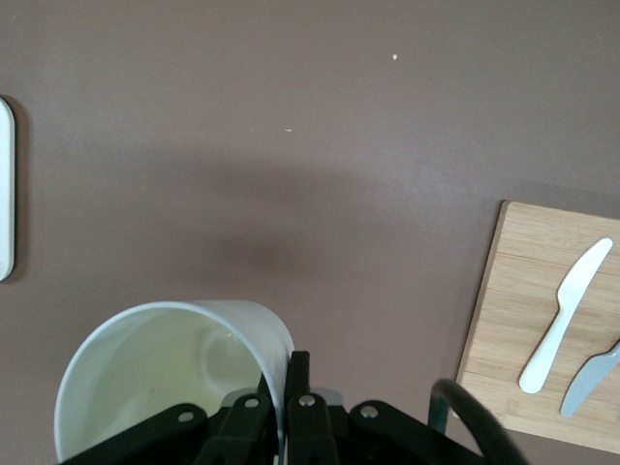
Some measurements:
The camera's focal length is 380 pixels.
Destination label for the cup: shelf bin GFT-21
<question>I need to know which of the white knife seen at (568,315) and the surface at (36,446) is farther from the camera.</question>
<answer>The surface at (36,446).</answer>
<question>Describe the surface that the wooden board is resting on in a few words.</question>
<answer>A plain brownish-grey surface</answer>
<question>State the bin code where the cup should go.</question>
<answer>The cup should go to bin GFT-21.</answer>
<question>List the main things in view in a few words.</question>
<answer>White cup, wooden board, two knives, black gripper, white object edge</answer>
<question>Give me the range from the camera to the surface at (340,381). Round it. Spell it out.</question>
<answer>Forty-two centimetres.</answer>
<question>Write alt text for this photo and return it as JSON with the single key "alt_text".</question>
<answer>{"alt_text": "A black gripper holding a white cup above a brownish-grey surface, with two pale knives on a wooden board to the right."}</answer>
